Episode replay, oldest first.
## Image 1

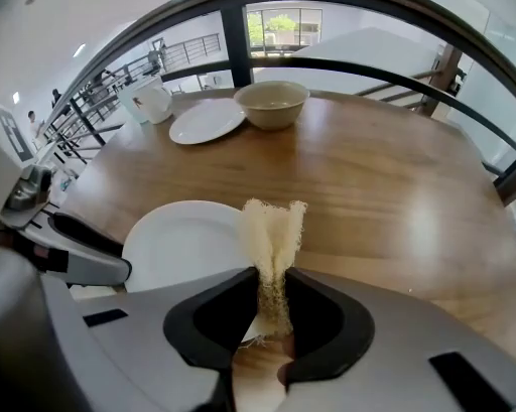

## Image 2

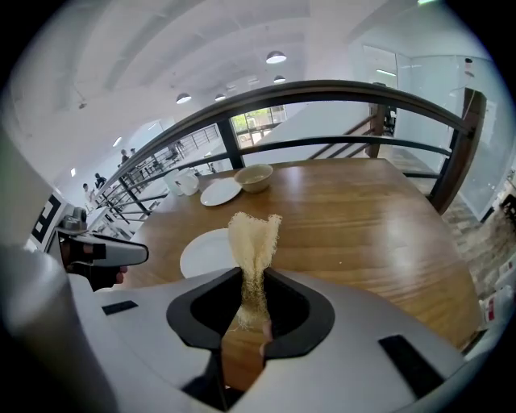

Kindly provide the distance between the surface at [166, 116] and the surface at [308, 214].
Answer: ~516.1 centimetres
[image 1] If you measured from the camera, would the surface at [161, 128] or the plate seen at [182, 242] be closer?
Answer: The plate seen at [182, 242]
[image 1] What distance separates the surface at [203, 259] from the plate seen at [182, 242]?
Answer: ~3.0 centimetres
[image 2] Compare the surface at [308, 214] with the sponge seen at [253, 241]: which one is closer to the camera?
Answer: The sponge seen at [253, 241]
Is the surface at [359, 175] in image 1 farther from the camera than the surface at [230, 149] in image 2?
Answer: No
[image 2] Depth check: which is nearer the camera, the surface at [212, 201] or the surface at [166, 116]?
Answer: The surface at [212, 201]
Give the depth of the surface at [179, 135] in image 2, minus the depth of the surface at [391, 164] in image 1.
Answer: 33.7 centimetres
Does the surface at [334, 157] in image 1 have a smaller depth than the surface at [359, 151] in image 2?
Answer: Yes
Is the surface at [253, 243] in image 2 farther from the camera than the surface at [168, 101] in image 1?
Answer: No
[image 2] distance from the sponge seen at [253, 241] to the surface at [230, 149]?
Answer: ~54.4 centimetres
